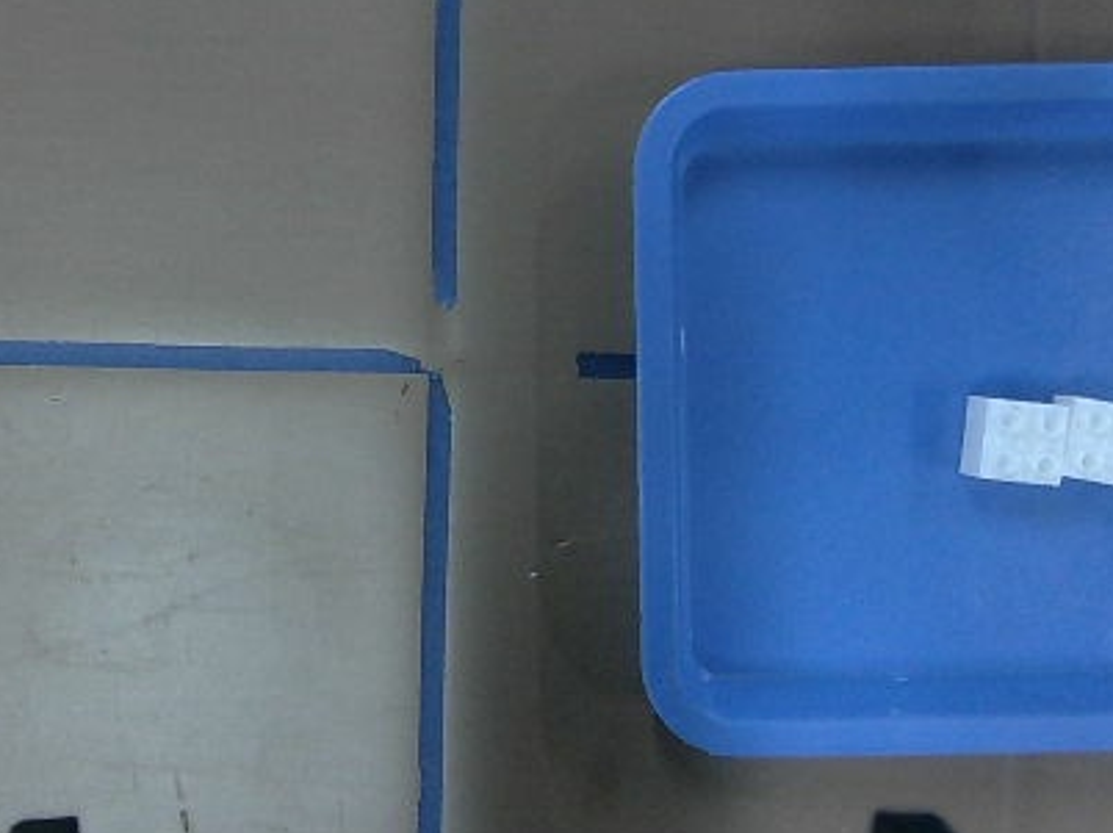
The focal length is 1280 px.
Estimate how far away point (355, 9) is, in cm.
53.3
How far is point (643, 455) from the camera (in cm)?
50.1
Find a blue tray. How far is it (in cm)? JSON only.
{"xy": [870, 250], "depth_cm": 52.7}
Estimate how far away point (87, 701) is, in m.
0.543
